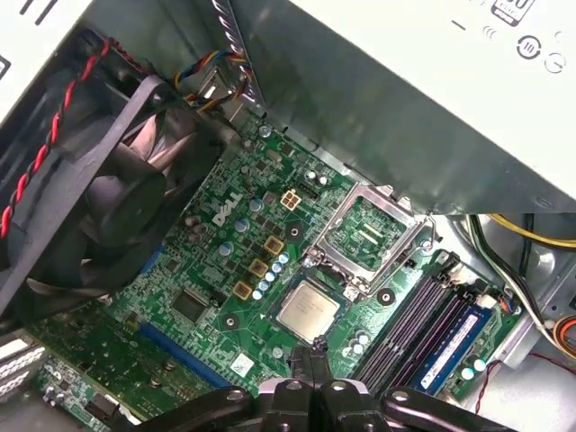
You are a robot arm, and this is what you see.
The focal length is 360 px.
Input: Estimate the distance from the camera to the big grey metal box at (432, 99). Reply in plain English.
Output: Measured from the camera, the big grey metal box at (432, 99) is 98 millimetres away.
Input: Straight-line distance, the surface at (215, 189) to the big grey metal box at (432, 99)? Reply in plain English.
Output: Taking depth into account, the surface at (215, 189) and the big grey metal box at (432, 99) are 170 millimetres apart.
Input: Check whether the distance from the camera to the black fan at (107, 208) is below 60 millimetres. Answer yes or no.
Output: no
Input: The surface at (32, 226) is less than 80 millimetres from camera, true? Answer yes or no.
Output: no
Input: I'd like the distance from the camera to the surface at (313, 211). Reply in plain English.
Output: The depth at the surface at (313, 211) is 240 millimetres.
